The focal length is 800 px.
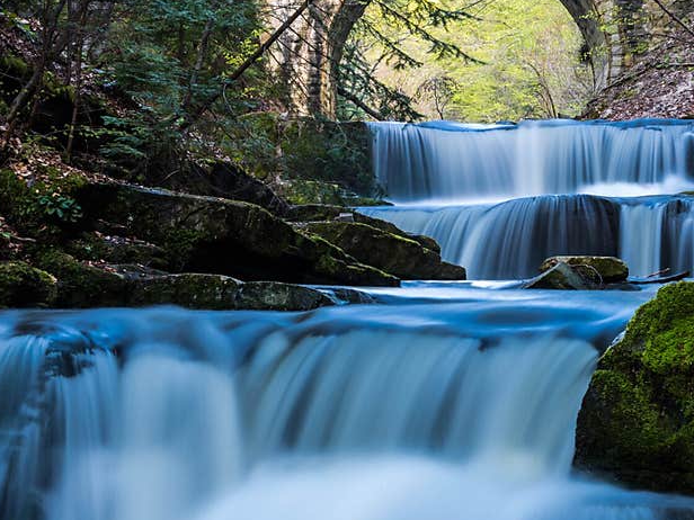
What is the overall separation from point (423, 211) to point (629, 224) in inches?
129

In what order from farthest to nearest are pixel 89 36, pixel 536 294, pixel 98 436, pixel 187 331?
1. pixel 89 36
2. pixel 536 294
3. pixel 187 331
4. pixel 98 436

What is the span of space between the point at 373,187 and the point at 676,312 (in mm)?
10609

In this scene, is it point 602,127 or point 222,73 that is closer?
point 222,73

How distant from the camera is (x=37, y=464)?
4260mm

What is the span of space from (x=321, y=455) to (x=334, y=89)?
1388 centimetres

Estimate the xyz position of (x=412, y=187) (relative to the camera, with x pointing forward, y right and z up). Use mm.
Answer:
(15020, 1239, 1363)

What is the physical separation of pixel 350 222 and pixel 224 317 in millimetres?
3803

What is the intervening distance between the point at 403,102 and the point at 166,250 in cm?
570

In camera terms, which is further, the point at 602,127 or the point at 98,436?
the point at 602,127

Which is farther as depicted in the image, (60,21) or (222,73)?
(222,73)

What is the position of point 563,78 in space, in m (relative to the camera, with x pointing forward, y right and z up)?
(30.65, 8.38, 7.03)

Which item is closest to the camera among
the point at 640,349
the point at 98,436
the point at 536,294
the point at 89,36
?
the point at 640,349

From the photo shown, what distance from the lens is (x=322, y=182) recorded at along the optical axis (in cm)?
1312

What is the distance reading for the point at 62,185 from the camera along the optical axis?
7.38m

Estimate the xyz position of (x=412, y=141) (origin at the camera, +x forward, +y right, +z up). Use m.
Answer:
(15.47, 1.28, 2.29)

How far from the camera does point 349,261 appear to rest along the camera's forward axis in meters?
8.25

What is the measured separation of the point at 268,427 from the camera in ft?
15.6

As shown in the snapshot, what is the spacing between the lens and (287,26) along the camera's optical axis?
983cm

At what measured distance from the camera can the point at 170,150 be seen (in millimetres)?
9046

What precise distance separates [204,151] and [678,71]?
11.6 m

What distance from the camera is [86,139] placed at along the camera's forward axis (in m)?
8.82

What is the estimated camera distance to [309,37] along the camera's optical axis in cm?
1822
